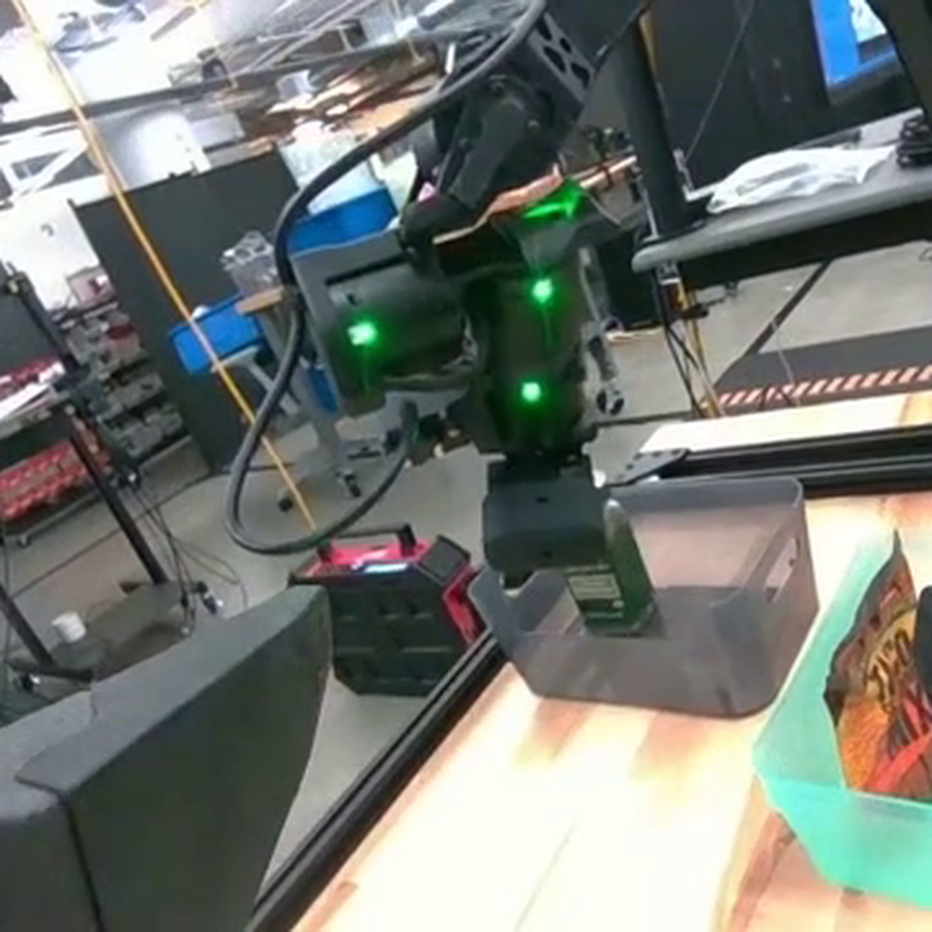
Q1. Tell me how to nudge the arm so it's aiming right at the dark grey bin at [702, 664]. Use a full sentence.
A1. The horizontal and vertical correction to target the dark grey bin is 7.3 cm to the right and 20.1 cm down.

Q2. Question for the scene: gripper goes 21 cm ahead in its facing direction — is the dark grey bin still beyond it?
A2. yes

